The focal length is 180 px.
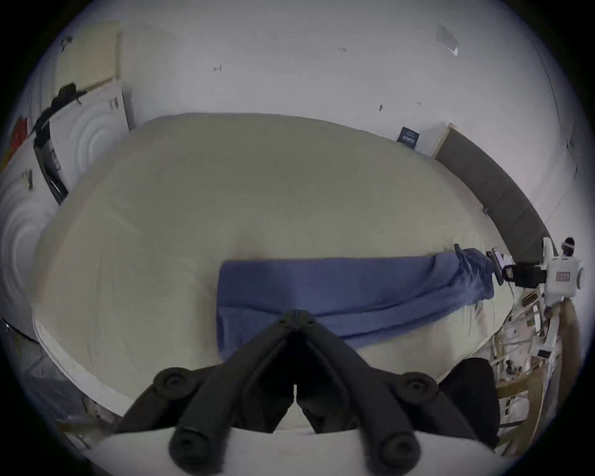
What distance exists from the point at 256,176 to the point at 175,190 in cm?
18.4

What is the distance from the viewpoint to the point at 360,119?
0.892 meters

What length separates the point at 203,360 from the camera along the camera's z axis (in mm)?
155

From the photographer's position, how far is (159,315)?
170 mm

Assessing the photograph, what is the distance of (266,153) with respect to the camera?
457 mm

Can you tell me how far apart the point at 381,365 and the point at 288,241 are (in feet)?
0.786

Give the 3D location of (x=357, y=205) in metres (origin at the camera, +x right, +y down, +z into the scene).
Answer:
(0.135, -0.076, 0.383)

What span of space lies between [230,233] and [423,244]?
1.378ft

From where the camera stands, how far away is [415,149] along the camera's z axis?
104.4 cm

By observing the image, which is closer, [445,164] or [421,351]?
[421,351]

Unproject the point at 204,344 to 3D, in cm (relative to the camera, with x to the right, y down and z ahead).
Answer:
(-11.2, 12.6, 16.7)

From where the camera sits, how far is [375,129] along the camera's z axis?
94.2cm

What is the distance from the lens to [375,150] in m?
0.675

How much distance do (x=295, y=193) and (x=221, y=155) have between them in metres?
0.252

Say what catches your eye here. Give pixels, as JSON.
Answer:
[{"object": "blue cloth", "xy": [354, 282]}]

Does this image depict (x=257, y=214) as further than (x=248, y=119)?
No

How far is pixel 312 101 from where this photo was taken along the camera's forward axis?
31.68 inches

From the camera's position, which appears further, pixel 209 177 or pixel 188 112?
pixel 188 112
